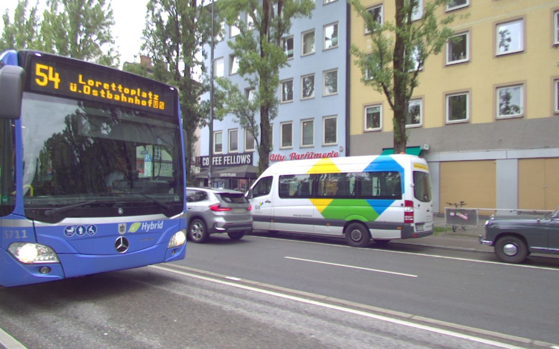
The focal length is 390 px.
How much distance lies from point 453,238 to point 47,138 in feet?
40.7

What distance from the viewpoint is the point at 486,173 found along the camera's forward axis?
19518 mm

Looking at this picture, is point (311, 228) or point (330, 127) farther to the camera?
point (330, 127)

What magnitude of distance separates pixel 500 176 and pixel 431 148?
3.36m

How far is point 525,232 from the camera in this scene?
8869 millimetres

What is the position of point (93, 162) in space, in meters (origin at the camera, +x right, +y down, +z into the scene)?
(-3.13, -0.21, 6.25)

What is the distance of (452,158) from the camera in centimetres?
2041

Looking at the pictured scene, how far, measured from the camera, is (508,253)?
358 inches

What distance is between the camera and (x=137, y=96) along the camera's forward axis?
5.64 metres

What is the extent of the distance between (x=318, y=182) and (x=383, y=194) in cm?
207

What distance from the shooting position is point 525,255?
8.89 metres

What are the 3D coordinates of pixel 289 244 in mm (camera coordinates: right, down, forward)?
(283, 2046, 11547)

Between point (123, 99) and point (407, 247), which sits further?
point (407, 247)

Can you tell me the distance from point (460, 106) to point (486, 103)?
558cm

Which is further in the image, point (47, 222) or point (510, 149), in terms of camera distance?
point (510, 149)

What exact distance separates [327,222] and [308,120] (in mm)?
15107

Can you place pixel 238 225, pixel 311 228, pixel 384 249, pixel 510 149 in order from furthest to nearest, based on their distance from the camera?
pixel 510 149
pixel 311 228
pixel 384 249
pixel 238 225

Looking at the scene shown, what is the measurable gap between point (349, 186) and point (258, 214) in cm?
279

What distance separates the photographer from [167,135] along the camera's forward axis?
597 centimetres

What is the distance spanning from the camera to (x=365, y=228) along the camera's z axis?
10.9 metres

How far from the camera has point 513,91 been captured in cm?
2150

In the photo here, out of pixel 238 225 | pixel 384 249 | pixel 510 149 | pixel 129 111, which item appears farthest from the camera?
pixel 510 149

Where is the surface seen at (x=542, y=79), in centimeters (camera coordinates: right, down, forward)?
(1172, -414, 1846)
